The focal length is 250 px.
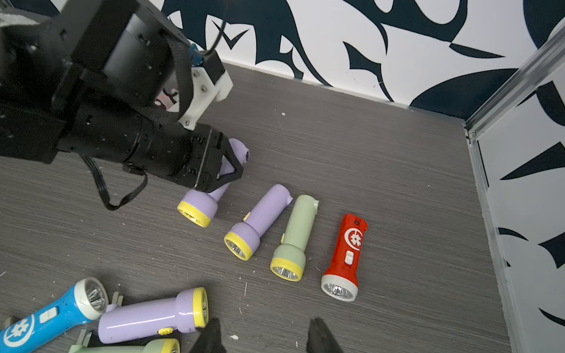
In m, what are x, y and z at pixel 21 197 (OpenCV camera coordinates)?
(-0.410, 0.031, 0.369)

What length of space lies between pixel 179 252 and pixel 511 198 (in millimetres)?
618

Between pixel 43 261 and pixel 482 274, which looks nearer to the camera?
pixel 43 261

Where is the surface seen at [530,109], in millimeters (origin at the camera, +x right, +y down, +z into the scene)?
(481, -120, 513)

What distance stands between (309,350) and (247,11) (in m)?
0.571

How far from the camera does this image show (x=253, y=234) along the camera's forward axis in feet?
1.103

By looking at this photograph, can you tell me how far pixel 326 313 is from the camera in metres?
0.335

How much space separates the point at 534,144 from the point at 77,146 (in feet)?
2.297

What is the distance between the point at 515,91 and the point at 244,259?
0.610 m

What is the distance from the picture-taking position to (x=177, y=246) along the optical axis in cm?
35.8

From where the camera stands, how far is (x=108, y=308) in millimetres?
283

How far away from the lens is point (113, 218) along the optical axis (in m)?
0.368

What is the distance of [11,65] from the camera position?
13.6 cm

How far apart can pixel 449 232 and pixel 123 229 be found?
52.2 cm

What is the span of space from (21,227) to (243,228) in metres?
0.331

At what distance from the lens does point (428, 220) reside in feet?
1.415

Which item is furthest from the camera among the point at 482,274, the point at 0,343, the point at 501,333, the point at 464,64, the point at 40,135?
the point at 464,64

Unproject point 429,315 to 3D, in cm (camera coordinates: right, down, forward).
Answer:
(20.5, 18.2, 35.1)

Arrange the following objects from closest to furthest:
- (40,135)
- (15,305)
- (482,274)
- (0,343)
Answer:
(40,135) < (0,343) < (15,305) < (482,274)

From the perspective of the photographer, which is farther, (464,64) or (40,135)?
(464,64)

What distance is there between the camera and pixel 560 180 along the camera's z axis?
1.464 feet

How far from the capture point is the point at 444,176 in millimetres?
488
